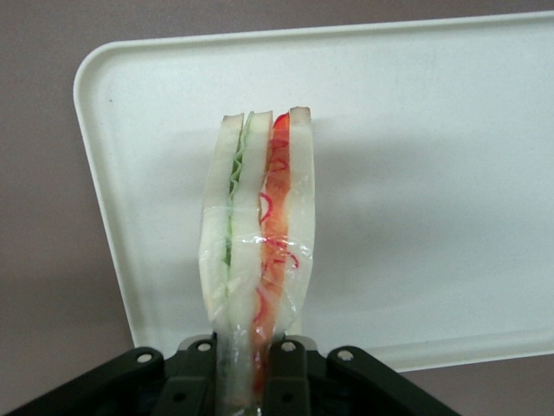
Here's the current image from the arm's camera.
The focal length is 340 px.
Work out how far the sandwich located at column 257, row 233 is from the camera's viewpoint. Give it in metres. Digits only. 0.120
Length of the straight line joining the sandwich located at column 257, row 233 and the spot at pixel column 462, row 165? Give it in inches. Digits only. 7.7
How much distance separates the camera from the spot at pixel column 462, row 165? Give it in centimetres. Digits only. 24.6
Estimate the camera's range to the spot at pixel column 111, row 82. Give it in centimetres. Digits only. 21.3
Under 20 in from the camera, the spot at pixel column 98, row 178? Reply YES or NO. YES
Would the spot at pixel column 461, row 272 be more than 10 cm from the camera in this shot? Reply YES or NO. YES
